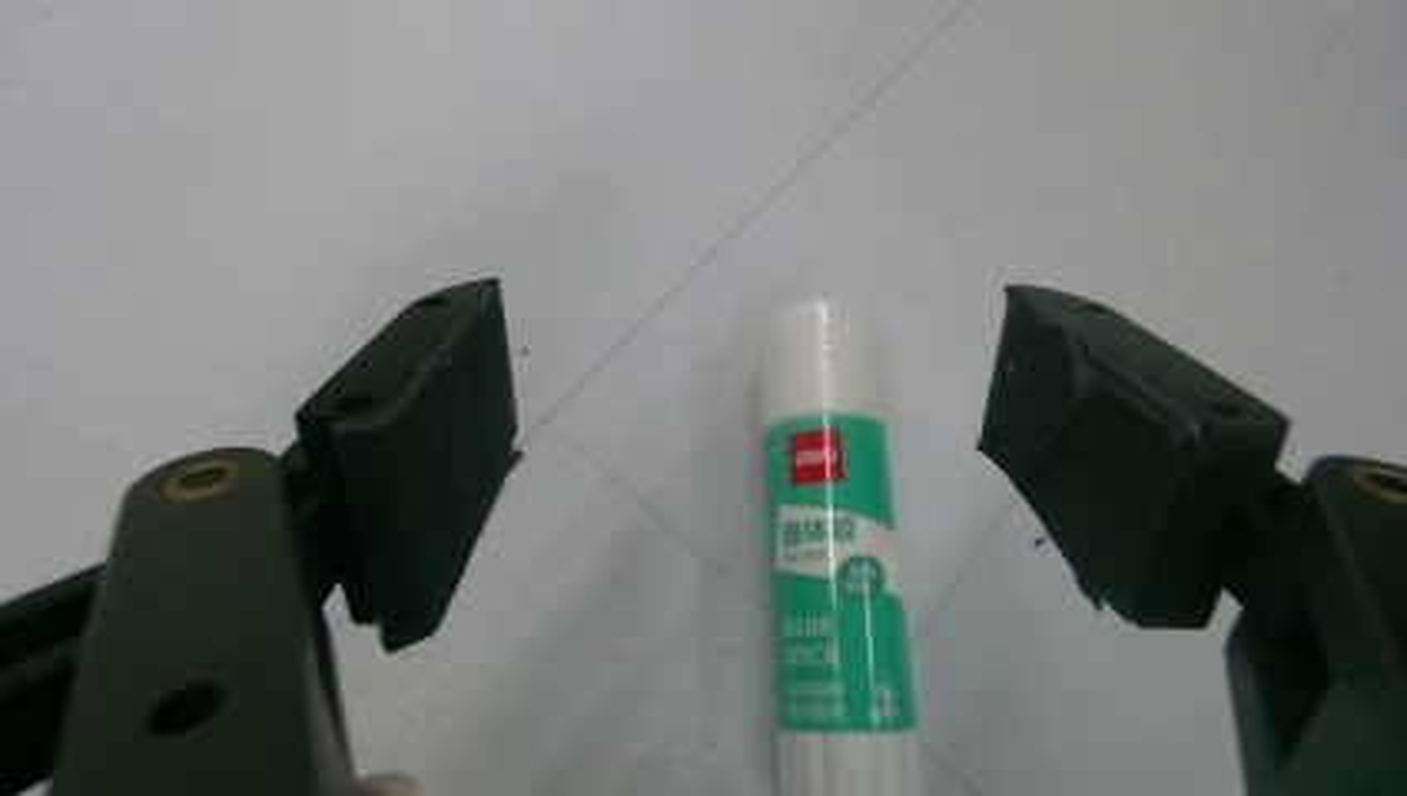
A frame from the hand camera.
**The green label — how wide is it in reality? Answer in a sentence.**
For the green label, the width is 1 inch.

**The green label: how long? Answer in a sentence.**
Measured along its longest side, the green label is about 2 inches.

